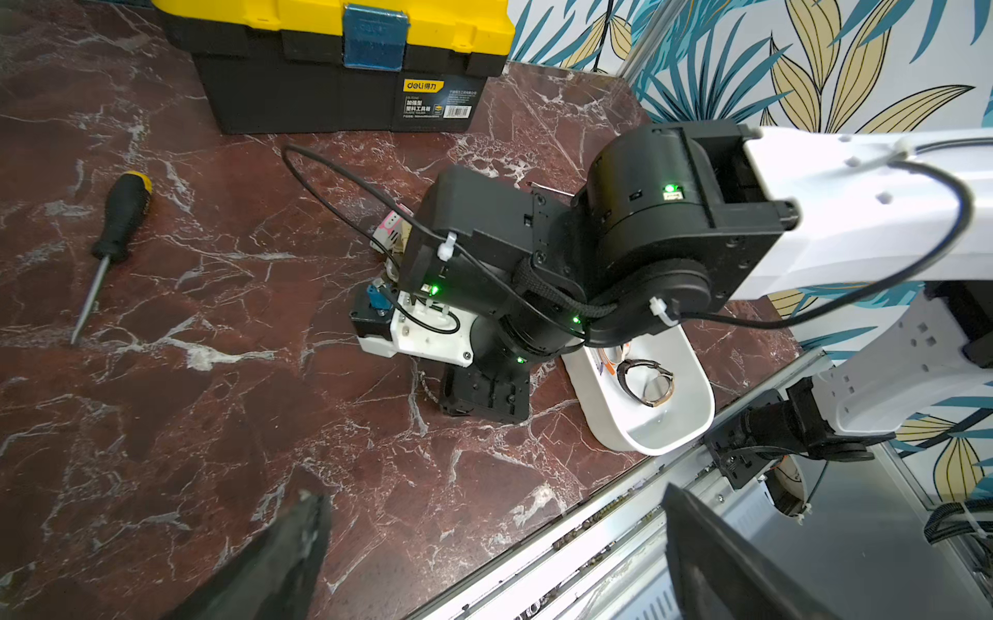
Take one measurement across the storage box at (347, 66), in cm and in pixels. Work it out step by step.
Actual size ≈ 33.5 cm
Edge pixels: (196, 66), (503, 66)
Size in pixels = 503 - 196 = 307 px
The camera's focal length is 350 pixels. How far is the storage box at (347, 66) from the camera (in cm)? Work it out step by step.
Depth = focal length × actual size / size in pixels = 350 × 33.5 / 307 = 38.2 cm
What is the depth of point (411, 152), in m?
0.501
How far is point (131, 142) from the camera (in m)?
0.361
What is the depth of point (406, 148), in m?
0.499
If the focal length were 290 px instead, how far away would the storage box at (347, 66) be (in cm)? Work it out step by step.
Depth = focal length × actual size / size in pixels = 290 × 33.5 / 307 = 31.6 cm
